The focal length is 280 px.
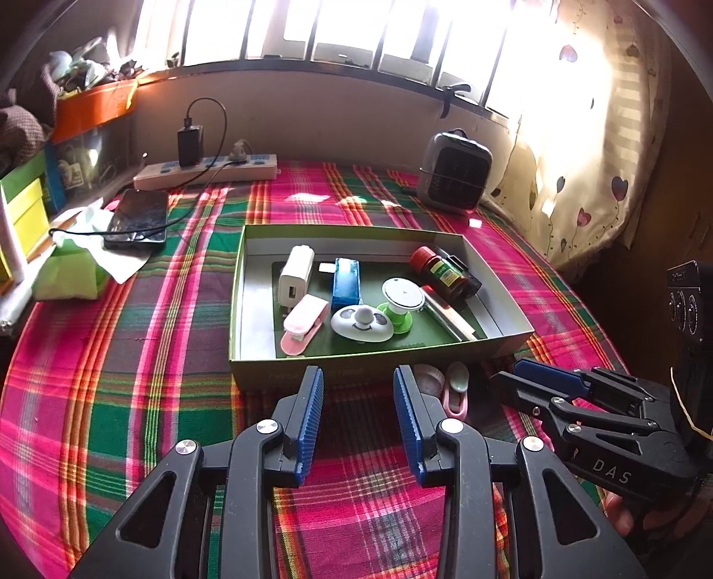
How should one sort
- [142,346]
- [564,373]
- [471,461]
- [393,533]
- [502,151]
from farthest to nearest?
[502,151]
[142,346]
[564,373]
[393,533]
[471,461]

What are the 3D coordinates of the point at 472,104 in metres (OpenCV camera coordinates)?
(0.278, -0.451, 0.509)

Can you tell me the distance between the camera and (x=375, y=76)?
0.454 meters

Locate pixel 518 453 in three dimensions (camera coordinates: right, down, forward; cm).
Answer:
(4.9, 4.8, 6.0)

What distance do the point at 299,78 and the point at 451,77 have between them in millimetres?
346

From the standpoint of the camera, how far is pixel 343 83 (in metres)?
0.454

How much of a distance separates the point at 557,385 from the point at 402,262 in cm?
20.1

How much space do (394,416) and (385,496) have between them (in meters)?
0.056

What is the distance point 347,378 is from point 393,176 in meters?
0.495

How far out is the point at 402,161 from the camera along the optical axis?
0.587m

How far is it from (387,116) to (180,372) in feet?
1.958

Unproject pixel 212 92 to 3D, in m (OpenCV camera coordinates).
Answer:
(-0.298, -0.417, 0.404)

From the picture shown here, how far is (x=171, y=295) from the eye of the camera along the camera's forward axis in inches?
7.96

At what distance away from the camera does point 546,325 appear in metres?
0.276

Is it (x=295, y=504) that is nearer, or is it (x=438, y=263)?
(x=295, y=504)

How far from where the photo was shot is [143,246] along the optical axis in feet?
0.731

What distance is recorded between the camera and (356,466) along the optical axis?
5.44 inches

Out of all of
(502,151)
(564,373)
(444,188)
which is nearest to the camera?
(564,373)

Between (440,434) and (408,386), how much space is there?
0.029m

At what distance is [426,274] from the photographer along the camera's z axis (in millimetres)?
261

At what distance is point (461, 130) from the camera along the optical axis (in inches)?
16.26

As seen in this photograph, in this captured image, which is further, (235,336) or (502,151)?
(502,151)

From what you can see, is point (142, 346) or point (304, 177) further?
point (304, 177)
